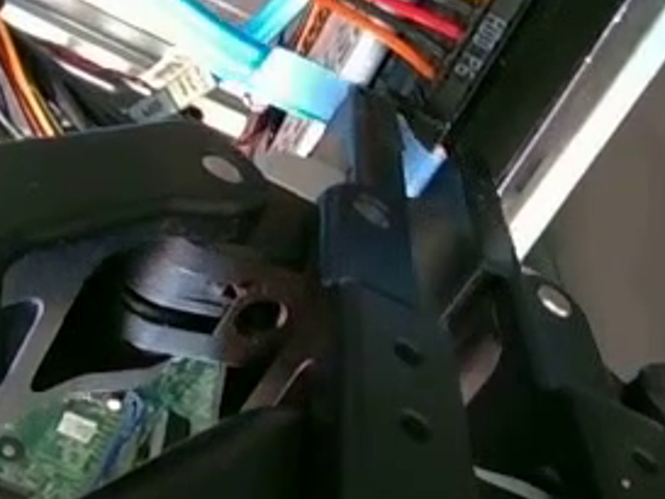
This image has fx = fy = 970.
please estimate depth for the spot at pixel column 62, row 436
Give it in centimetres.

It's about 37.8 cm away.

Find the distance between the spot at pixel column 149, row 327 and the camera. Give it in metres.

The camera is 0.109 m from the spot at pixel column 149, row 327.

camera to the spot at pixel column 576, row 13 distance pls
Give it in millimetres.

153 mm or so.

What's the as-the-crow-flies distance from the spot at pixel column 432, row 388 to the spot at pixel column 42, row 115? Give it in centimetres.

Straight line: 19.0 cm.

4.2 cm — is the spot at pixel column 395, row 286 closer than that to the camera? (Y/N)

N

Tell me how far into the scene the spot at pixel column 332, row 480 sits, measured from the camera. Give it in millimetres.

About 75 mm from the camera.

